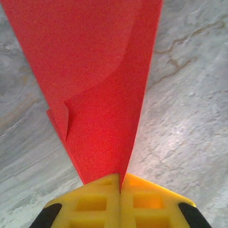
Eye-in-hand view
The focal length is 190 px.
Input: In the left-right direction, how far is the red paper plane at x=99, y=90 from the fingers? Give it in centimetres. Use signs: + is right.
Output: -1.2
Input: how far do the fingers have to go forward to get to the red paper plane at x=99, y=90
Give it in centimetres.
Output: 4.2
